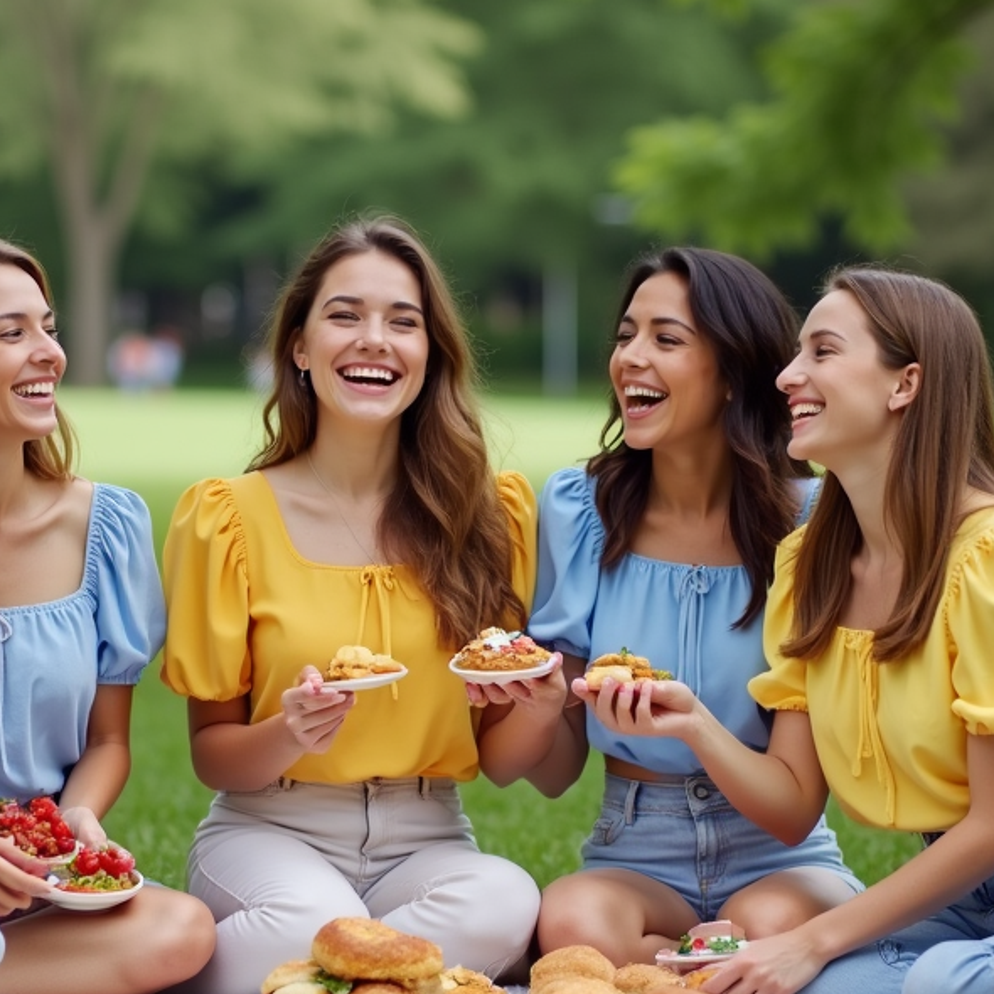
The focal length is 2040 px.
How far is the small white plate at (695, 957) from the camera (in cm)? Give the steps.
Edge pixels: (657, 965), (745, 940)
True size ~ 22.8 cm
Apparent size = sqrt((745 - 657)**2 + (965 - 940)**2) = 91 px
Distance = focal length * true size / apparent size = 2040 * 22.8 / 91 = 511.1 cm
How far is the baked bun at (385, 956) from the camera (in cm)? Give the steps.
Edge pixels: (311, 944), (442, 959)
True size ~ 30.6 cm
Apparent size = sqrt((442 - 311)**2 + (959 - 944)**2) = 132 px
Distance = focal length * true size / apparent size = 2040 * 30.6 / 132 = 472.9 cm
